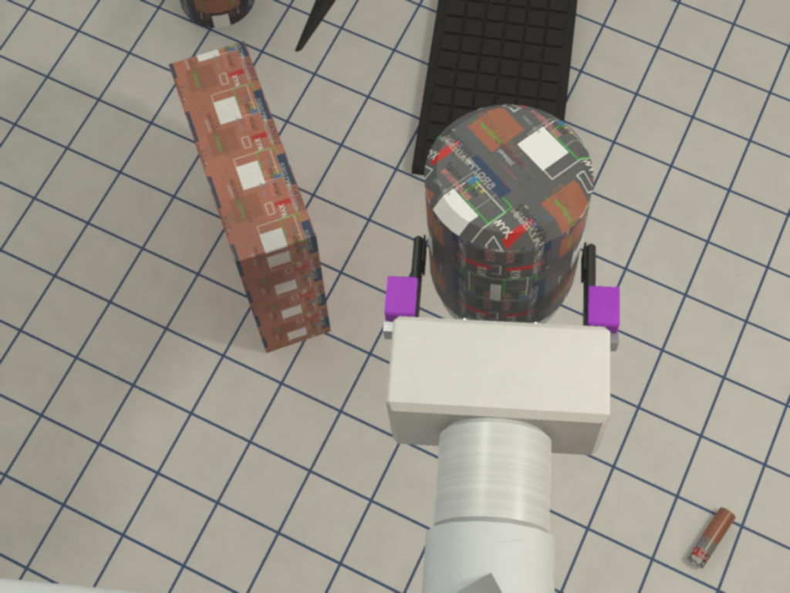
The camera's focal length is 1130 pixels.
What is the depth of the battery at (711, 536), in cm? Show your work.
True size ≈ 5.2 cm
Edge pixels: (693, 565), (729, 510)
Apparent size = √((729 - 693)² + (565 - 510)²) = 66 px
Distance = focal length × true size / apparent size = 1130 × 5.2 / 66 = 89.0 cm
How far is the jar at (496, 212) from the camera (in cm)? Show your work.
True size ≈ 7.5 cm
Edge pixels: (426, 209), (586, 217)
Apparent size = √((586 - 426)² + (217 - 209)²) = 160 px
Distance = focal length × true size / apparent size = 1130 × 7.5 / 160 = 53.0 cm
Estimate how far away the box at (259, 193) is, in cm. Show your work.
True size ≈ 5.7 cm
Edge pixels: (217, 208), (296, 182)
Apparent size = √((296 - 217)² + (208 - 182)²) = 83 px
Distance = focal length × true size / apparent size = 1130 × 5.7 / 83 = 77.6 cm
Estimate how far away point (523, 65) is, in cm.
103.3
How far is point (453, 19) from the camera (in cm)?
105.0
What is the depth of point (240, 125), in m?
0.799
